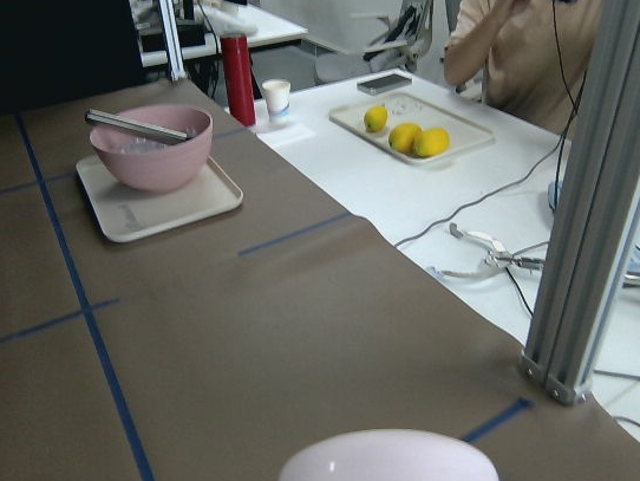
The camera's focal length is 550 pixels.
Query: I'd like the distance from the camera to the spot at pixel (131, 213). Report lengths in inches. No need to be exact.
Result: ~35 in
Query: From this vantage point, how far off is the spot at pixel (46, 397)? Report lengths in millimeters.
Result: ~585 mm
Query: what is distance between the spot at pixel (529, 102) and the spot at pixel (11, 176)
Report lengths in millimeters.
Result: ~1227 mm
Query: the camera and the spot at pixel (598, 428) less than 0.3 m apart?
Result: no
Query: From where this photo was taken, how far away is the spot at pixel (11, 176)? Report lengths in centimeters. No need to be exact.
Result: ~101 cm
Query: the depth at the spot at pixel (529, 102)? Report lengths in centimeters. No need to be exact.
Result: ~144 cm
